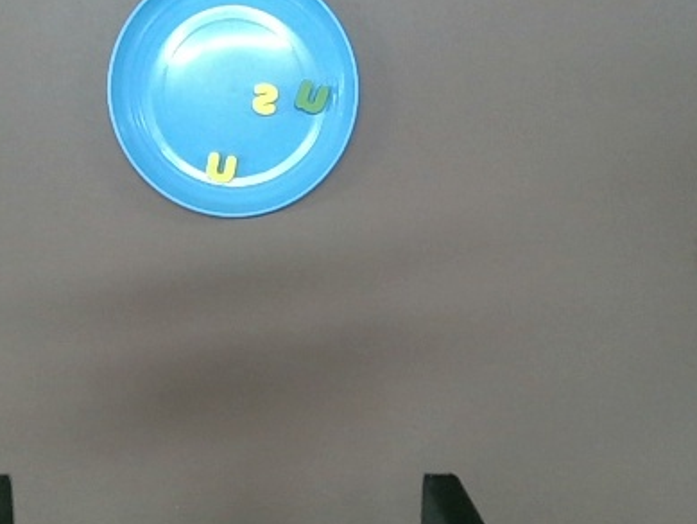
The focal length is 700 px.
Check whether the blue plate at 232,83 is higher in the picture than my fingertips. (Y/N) Y
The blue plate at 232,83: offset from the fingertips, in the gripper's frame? left: 16 mm, up: 143 mm, forward: 414 mm
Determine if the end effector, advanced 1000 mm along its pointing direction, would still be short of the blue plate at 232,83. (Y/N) N
